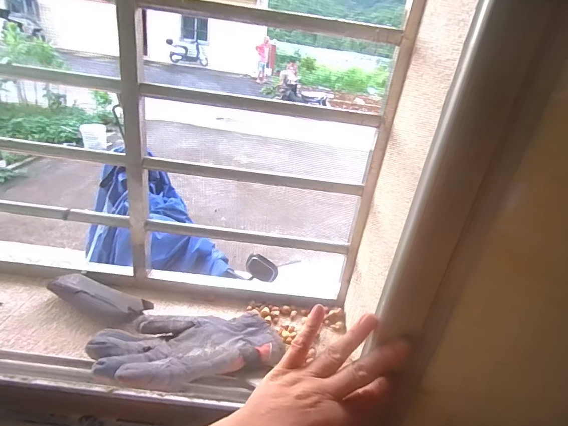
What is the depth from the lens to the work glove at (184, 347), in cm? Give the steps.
Opposite edges: (85, 351), (285, 348)
Actual span across the view ≈ 27.9 cm
Span in the image = √((285 - 85)² + (351 - 348)²) = 200 px
Focal length ≈ 350 px
Distance from the camera = focal length × actual span / span in the image = 350 × 27.9 / 200 = 48.8 cm
